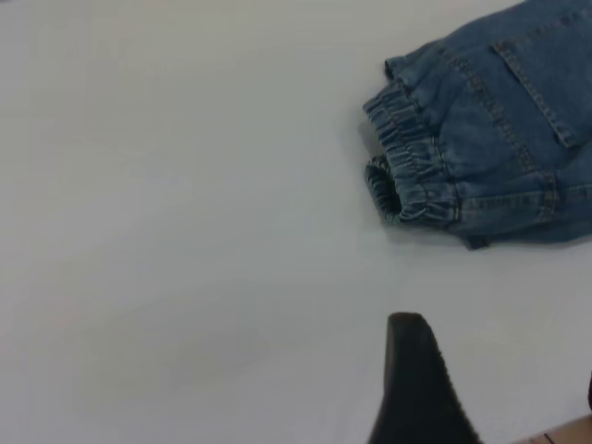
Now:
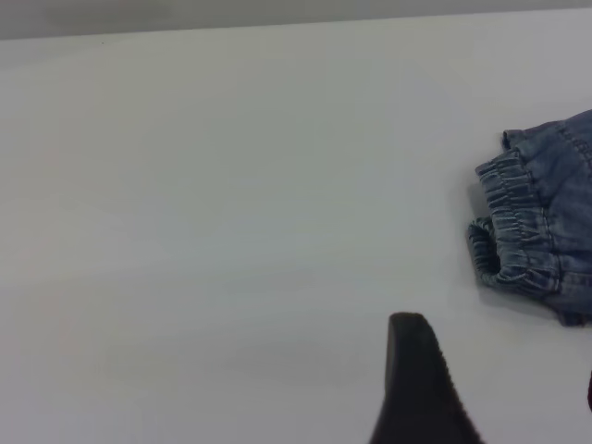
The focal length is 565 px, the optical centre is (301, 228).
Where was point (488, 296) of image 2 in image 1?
[395, 235]
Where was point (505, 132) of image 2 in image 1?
[386, 62]
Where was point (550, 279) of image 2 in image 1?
[450, 209]
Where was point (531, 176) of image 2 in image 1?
[417, 105]
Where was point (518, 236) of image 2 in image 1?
[413, 170]
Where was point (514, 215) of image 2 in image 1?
[407, 149]
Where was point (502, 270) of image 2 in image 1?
[404, 209]
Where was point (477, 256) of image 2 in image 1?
[379, 197]
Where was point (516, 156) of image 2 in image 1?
[400, 87]
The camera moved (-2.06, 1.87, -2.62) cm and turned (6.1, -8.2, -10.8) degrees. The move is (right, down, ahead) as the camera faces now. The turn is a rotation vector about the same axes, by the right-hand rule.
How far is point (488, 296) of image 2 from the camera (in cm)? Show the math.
In image 1: (395, 235)
Lens distortion: small
Without the rotation = (395, 235) rotated by (-6.1, 8.2, 10.8) degrees = (473, 323)
Disparity in y = 323 - 296 = 27 px
Pixels from centre = 323 - 228 = 95 px
Depth = (focal length × move down - pixels from centre × move ahead) / disparity = (565 × 1.87 - 95 × (-2.62)) / 27 = (1056.55 - (-248.9)) / 27 = 1305.45 / 27 = 48.4 cm
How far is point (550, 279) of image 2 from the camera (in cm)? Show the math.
In image 1: (450, 209)
Lens distortion: small
Without the rotation = (450, 209) rotated by (-6.1, 8.2, 10.8) degrees = (536, 307)
Disparity in y = 307 - 279 = 28 px
Pixels from centre = 307 - 228 = 79 px
Depth = (focal length × move down - pixels from centre × move ahead) / disparity = (565 × 1.87 - 79 × (-2.62)) / 28 = (1056.55 - (-206.98)) / 28 = 1263.53 / 28 = 45.1 cm
